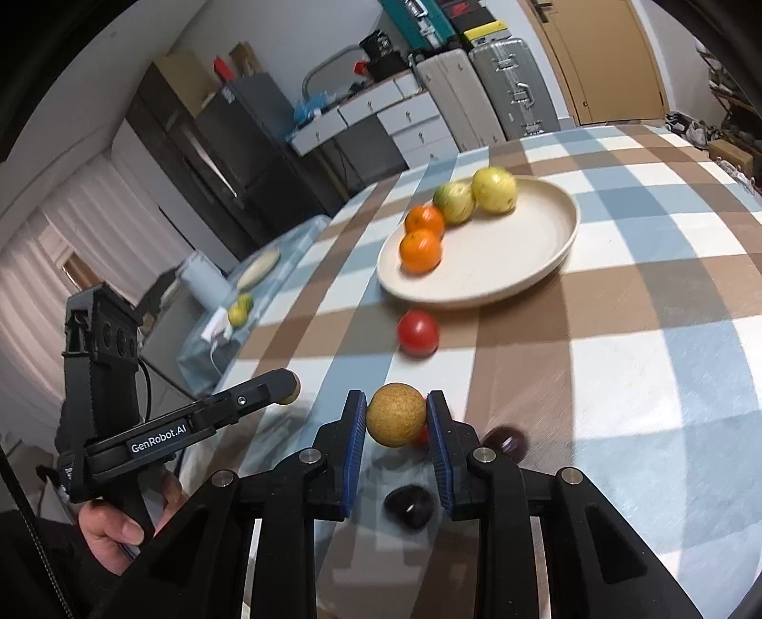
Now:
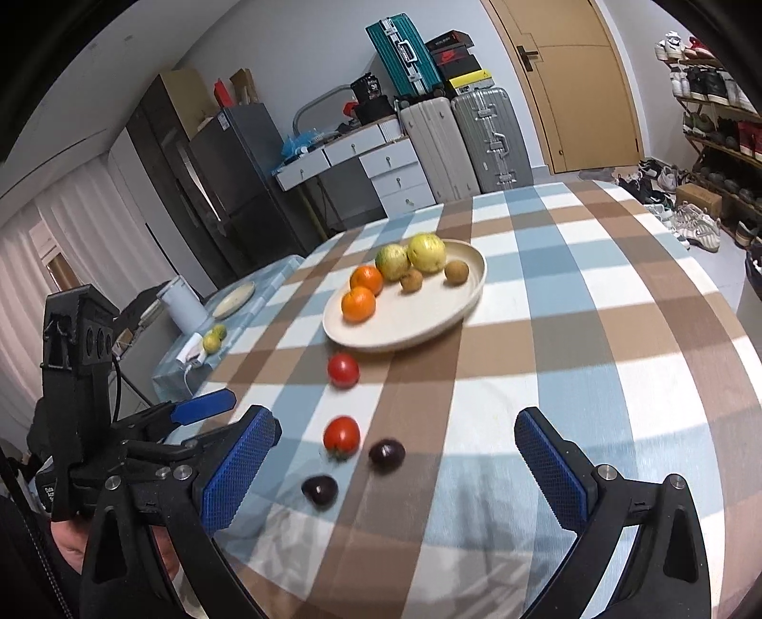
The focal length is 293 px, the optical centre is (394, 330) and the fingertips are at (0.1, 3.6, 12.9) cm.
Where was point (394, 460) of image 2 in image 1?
[517, 454]
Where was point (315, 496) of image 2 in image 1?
[407, 519]
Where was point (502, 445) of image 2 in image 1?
[647, 422]
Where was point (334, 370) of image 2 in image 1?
[406, 333]
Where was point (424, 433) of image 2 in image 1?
[544, 411]
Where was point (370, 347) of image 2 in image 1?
[450, 302]
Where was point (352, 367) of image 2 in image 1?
[431, 328]
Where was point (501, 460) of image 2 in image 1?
[649, 441]
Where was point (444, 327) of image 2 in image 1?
[544, 274]
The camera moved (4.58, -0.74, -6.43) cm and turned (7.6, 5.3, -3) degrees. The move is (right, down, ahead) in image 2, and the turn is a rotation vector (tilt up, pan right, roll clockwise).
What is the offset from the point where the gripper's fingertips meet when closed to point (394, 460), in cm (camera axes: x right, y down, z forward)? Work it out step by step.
In image 1: (517, 454)
Lens distortion: too large to triangulate
Estimated depth ~ 18.6 cm
Right of the camera ~ 0.0 cm
Down from the camera ~ 8.9 cm
From the fingertips = (right, down, depth) - fingertips = (0.0, 8.9, 18.6) - (0.1, 3.6, 12.9) = (-0.1, 5.3, 5.7) cm
Would the fingertips close on that exact spot? no
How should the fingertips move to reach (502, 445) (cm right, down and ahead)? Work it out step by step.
In image 1: (647, 422)
Lens distortion: too large to triangulate
Estimated depth ~ 17.3 cm
Right of the camera ~ 7.1 cm
Down from the camera ~ 7.6 cm
From the fingertips = (right, down, depth) - fingertips = (7.1, 7.6, 17.3) - (0.1, 3.6, 12.9) = (7.0, 4.0, 4.4) cm
Would the fingertips close on that exact spot? no
